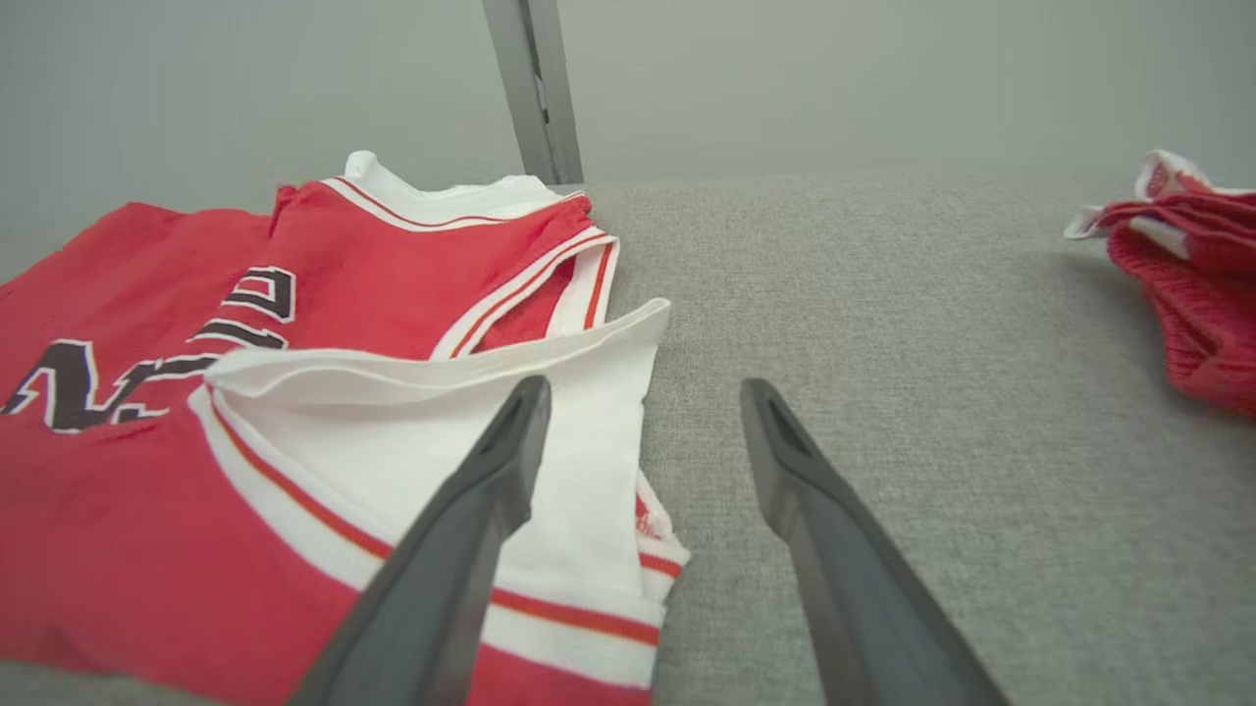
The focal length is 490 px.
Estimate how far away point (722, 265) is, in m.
0.230
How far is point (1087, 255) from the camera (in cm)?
21.5
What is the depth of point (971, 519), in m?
0.130
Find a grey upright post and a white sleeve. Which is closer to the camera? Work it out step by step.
Grey upright post: at (528, 89), depth ≈ 57.5 cm
White sleeve: at (442, 431), depth ≈ 14.9 cm
Compare the depths: 14.9 < 57.5
Closer: white sleeve
